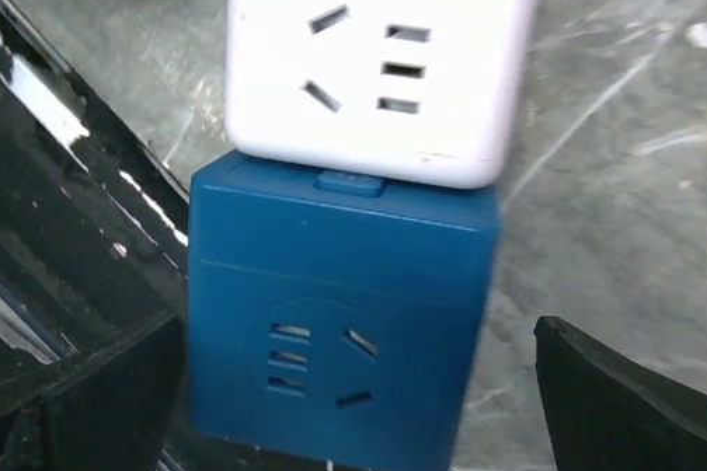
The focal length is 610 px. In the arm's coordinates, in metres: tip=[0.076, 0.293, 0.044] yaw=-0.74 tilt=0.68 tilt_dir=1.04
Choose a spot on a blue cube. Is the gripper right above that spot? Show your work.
Blue cube: pixel (335, 323)
Spot straight below the gripper: (356, 325)
Error right in the picture ≈ 0.002 m
Error up in the picture ≈ 0.011 m
Picture right, in the arm's axes = (cos(yaw), sin(yaw)) = (cos(-0.74), sin(-0.74)) = (0.738, -0.674)
Picture up, in the arm's axes = (-sin(yaw), cos(yaw)) = (0.674, 0.738)
Move = error right × picture right + error up × picture up = 0.002 × (0.738, -0.674) + 0.011 × (0.674, 0.738) = (0.009, 0.007) m
New position = tip + move = (0.076, 0.293) + (0.009, 0.007) = (0.085, 0.300) m
Distance to move = √(0.009² + 0.007²) = 0.011 m
Lined up (within 0.02 m)? 0.011 < 0.02, so yes
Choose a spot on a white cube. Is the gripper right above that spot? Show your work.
White cube: pixel (383, 42)
Spot straight below the gripper: (356, 325)
Error right in the picture ≈ 0.011 m
Error up in the picture ≈ 0.063 m
Picture right, in the arm's axes = (cos(yaw), sin(yaw)) = (cos(-0.74), sin(-0.74)) = (0.738, -0.674)
Picture up, in the arm's axes = (-sin(yaw), cos(yaw)) = (0.674, 0.738)
Move = error right × picture right + error up × picture up = 0.011 × (0.738, -0.674) + 0.063 × (0.674, 0.738) = (0.051, 0.039) m
New position = tip + move = (0.076, 0.293) + (0.051, 0.039) = (0.127, 0.332) m
Distance to move = √(0.051² + 0.039²) = 0.064 m
Lined up (within 0.02 m)? 0.064 ≥ 0.02, so no
